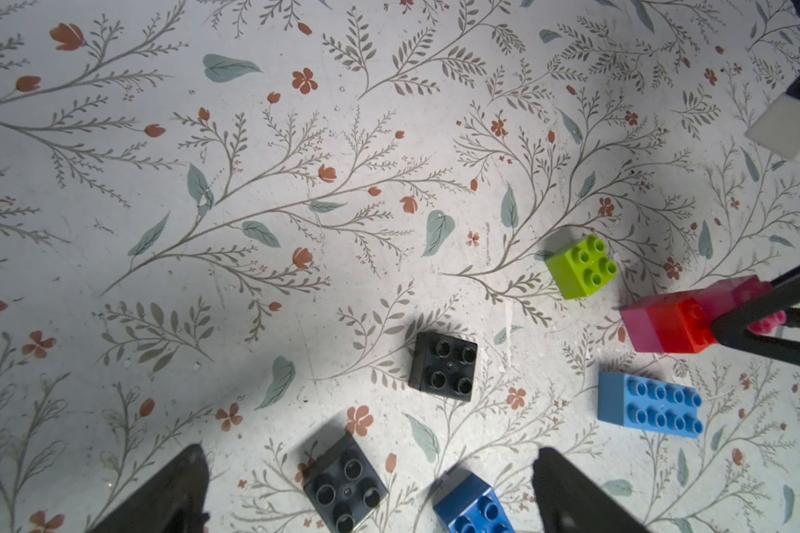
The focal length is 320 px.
[request] If the photo were rotated 90 degrees clockwise, which would be further right: the dark blue brick seen at (475, 520) or the light blue brick seen at (650, 402)?
[reply] the light blue brick
[request] A crop window is centered on the dark blue brick seen at (475, 520). To re-center it on the light blue brick seen at (650, 402), which way should it slide, right or left?
[reply] right
[request] The arm nudges the dark blue brick seen at (475, 520) directly toward the light blue brick seen at (650, 402). In which image direction does the dark blue brick seen at (475, 520) move, left or right?
[reply] right
[request] If a horizontal line sweeps down the photo from its top edge, which would it touch first, the light blue brick seen at (650, 402) or the dark blue brick seen at (475, 520)?
[reply] the light blue brick
